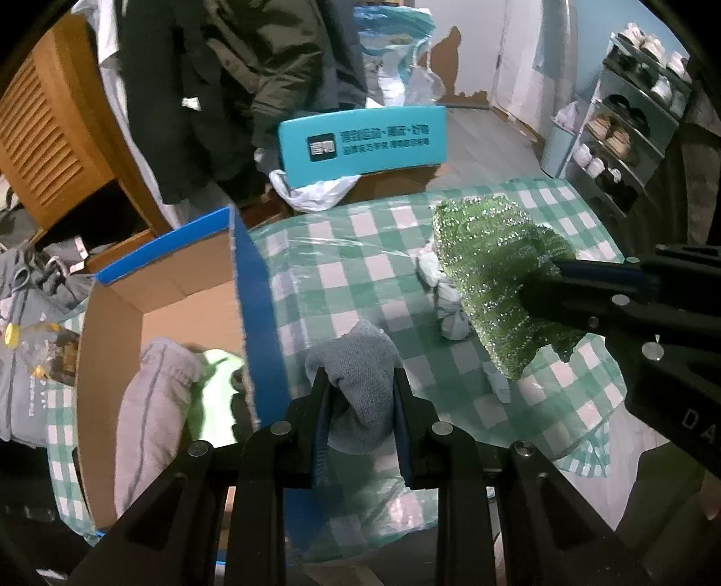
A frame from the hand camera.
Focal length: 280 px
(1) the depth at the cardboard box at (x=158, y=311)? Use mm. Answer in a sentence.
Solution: The camera sees the cardboard box at (x=158, y=311) at a depth of 324 mm.
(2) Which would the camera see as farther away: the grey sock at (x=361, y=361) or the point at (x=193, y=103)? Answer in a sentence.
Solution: From the camera's viewpoint, the farther of the grey sock at (x=361, y=361) and the point at (x=193, y=103) is the point at (x=193, y=103).
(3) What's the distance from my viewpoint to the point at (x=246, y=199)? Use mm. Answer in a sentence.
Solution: The distance from the camera to the point at (x=246, y=199) is 786 mm.
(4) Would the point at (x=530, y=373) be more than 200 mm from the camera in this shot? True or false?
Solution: True
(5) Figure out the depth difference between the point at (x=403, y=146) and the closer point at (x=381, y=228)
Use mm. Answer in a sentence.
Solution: The extra depth of the point at (x=403, y=146) over the point at (x=381, y=228) is 121 mm.
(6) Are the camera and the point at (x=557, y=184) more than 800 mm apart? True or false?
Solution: False
